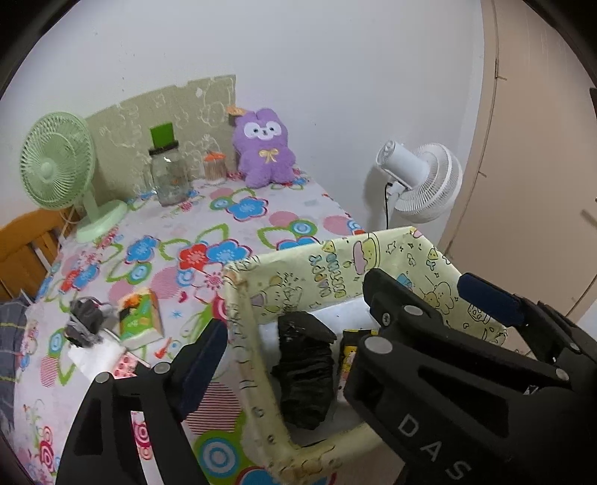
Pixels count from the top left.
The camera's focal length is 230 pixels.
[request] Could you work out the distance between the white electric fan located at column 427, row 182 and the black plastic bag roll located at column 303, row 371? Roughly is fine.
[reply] Close to 26 inches.
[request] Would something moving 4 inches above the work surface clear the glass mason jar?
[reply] No
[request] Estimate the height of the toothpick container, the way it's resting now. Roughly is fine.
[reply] It's 3 inches tall.
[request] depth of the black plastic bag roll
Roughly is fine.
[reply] Approximately 7 inches.
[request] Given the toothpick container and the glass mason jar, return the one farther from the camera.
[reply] Looks like the toothpick container.
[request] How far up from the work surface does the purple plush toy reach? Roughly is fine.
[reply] It's 6 inches tall.
